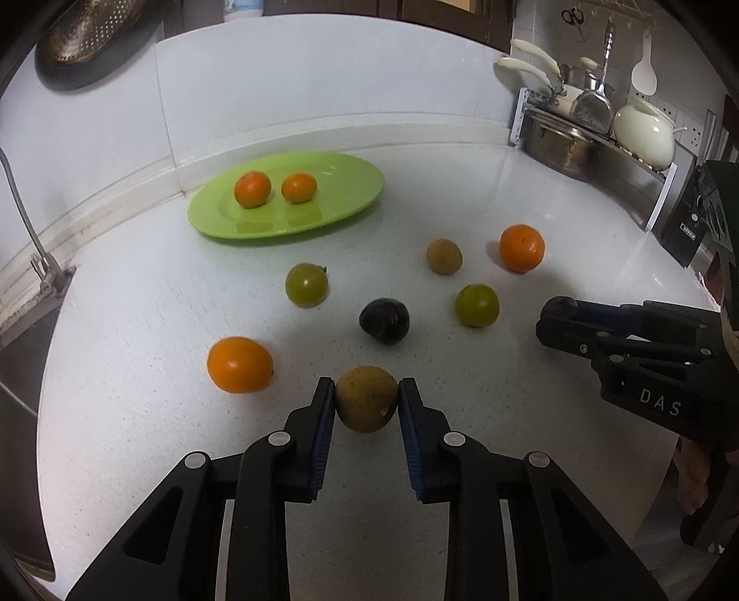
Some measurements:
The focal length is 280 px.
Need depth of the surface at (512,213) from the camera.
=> 294 millimeters
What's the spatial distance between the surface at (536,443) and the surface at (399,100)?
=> 527 millimeters
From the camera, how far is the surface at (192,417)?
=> 130 millimeters
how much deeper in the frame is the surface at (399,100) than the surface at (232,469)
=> 330 millimeters
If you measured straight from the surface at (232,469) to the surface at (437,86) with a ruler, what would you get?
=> 606 millimeters
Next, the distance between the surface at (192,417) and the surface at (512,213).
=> 366 millimeters
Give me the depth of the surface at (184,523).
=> 40 millimeters
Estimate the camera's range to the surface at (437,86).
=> 399 millimeters
